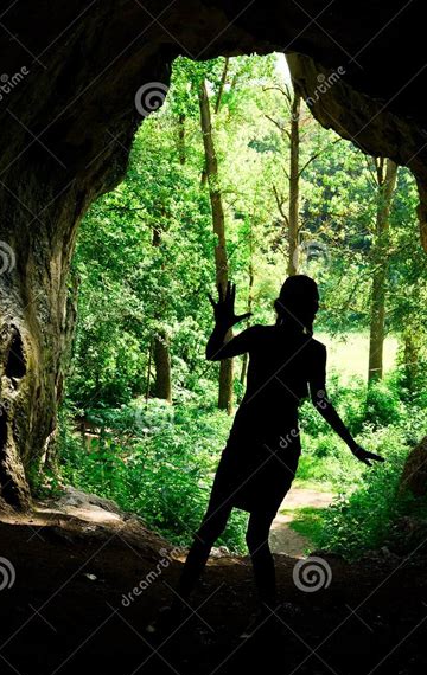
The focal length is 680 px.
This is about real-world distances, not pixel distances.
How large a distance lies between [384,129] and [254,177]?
55.6 ft

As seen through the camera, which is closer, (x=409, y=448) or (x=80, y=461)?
(x=80, y=461)

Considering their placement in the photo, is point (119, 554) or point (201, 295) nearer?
point (119, 554)

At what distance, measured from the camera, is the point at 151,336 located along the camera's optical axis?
2087 centimetres

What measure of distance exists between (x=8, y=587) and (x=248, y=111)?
976 inches

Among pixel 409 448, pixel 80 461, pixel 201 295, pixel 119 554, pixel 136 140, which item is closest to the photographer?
pixel 119 554

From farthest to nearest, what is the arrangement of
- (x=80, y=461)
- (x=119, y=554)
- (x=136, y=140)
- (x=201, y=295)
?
1. (x=201, y=295)
2. (x=136, y=140)
3. (x=80, y=461)
4. (x=119, y=554)

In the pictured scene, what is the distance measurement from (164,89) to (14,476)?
6600mm

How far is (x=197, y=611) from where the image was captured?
17.8ft

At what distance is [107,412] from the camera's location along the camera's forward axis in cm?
1781

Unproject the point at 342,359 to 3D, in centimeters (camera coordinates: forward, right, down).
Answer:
(3440, 657, 112)

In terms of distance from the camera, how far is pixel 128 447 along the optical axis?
52.7ft

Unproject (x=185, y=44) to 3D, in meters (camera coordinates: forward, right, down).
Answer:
(10.13, -0.41, -4.34)

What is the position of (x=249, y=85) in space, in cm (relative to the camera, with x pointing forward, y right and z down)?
(2422, 129, -895)

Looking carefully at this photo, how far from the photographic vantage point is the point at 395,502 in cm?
1010

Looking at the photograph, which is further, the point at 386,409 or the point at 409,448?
the point at 386,409

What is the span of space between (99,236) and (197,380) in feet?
33.4

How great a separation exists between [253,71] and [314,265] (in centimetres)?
877

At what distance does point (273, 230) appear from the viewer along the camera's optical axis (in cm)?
2784

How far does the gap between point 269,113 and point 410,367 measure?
13126 mm

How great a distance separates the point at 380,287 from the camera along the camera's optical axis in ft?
55.4

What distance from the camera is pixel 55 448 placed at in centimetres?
1101

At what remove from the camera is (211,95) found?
23420mm
